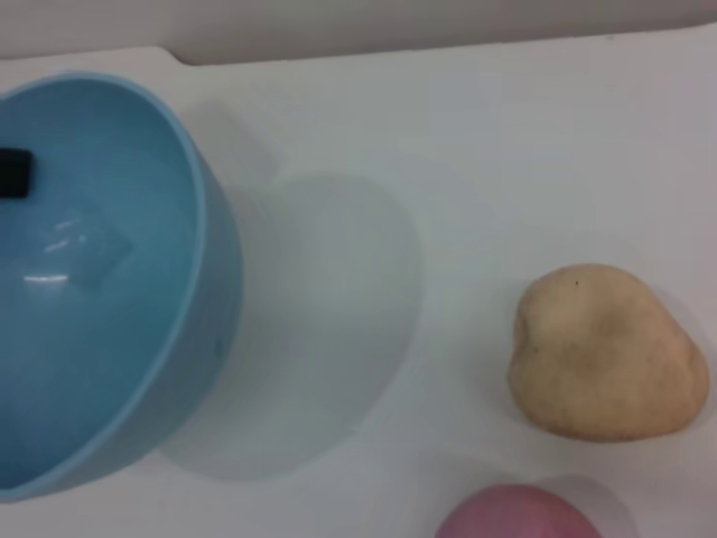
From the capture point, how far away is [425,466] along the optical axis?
272 millimetres

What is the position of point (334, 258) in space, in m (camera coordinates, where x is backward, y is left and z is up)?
(-0.329, 0.015, 0.006)

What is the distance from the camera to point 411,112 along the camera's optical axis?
0.354 metres

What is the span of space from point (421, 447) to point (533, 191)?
0.122 m

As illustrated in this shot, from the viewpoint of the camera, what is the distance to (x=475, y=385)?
27.4 cm

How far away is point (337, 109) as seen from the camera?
0.377m

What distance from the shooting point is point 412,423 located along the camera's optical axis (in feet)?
0.913

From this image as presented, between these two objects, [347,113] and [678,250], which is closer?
[678,250]

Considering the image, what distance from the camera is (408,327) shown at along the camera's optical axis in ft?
0.976

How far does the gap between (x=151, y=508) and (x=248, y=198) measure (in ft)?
0.533

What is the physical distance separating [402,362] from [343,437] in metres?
0.041

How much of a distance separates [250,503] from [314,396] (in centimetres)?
5.3

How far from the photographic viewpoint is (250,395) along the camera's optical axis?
31.7 centimetres

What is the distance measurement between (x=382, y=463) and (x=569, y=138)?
16.7cm

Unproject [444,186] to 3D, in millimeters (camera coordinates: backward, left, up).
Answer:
(-323, -37, 40)

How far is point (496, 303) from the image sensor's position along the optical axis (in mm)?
288

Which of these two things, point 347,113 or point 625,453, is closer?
point 625,453

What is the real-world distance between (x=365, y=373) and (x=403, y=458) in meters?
0.040

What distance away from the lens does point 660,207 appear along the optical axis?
0.911 ft

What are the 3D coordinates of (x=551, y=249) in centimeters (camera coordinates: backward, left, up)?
(-28.7, -7.8, 0.9)
